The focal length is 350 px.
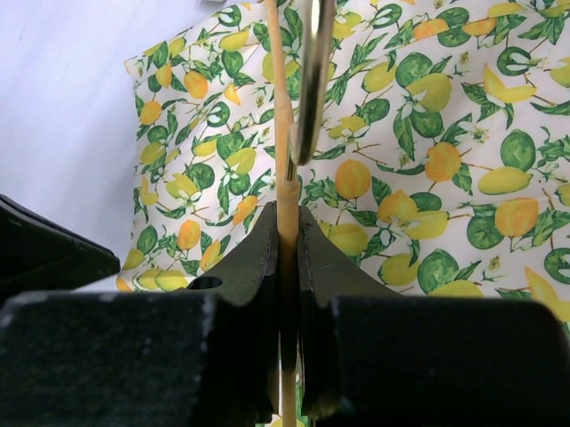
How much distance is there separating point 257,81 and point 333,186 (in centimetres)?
11.0

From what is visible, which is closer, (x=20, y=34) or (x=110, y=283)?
(x=110, y=283)

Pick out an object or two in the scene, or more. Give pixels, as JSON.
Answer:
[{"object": "metal hook", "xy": [312, 80]}, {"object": "skirt", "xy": [427, 159]}]

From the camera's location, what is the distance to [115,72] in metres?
0.371

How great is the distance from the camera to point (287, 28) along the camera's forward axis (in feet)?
0.802

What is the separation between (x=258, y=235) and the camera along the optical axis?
11.3 cm

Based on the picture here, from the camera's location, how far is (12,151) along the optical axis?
0.396m

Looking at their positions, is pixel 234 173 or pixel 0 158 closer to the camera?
pixel 234 173

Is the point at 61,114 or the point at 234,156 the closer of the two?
the point at 234,156

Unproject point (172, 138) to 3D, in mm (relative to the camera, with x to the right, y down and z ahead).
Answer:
(-98, -65, 291)

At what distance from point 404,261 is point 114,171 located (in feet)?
0.877

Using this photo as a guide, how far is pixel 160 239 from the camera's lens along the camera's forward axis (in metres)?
0.265

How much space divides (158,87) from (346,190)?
200 millimetres

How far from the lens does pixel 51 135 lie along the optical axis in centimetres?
37.8

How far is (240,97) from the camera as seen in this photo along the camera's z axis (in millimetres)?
268

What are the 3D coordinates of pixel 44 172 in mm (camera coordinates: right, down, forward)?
(-255, -46, 361)

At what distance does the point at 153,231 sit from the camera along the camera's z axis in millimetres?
265

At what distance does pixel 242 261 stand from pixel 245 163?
16.9 cm
